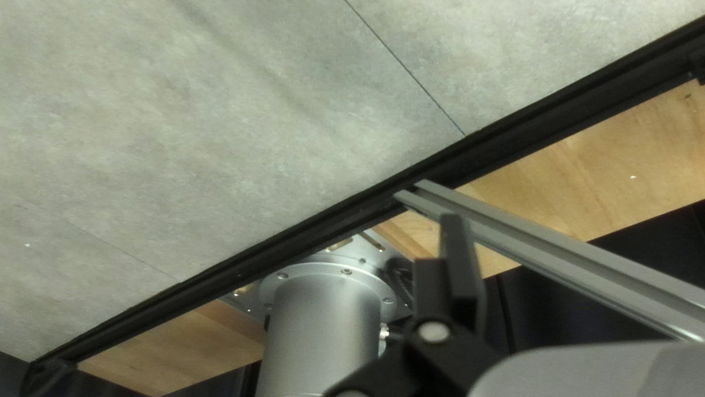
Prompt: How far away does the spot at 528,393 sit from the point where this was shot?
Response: approx. 7.4 centimeters

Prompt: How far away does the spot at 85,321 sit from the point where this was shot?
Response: approx. 58.1 centimeters

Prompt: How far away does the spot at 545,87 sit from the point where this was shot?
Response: approx. 31.7 centimeters

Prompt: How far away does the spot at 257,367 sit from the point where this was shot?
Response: approx. 100.3 centimeters

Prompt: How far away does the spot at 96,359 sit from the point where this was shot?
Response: approx. 64.8 centimeters

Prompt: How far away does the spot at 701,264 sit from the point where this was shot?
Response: approx. 50.7 centimeters

